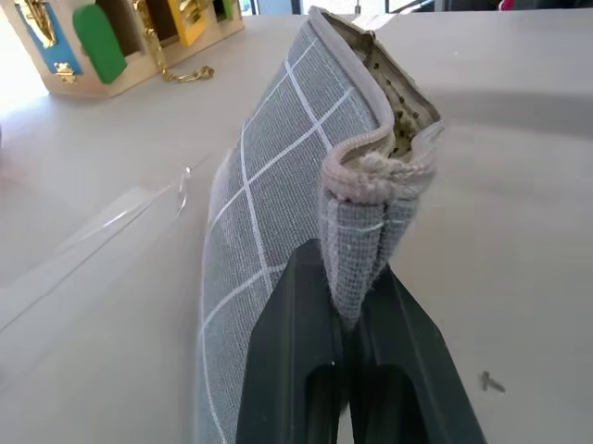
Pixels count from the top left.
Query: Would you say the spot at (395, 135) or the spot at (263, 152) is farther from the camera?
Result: the spot at (263, 152)
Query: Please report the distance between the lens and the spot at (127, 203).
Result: 0.252 metres
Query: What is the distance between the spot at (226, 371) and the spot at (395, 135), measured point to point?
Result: 0.086 metres
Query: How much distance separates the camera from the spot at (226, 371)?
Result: 0.115 metres
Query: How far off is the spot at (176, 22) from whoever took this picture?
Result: 0.454 metres
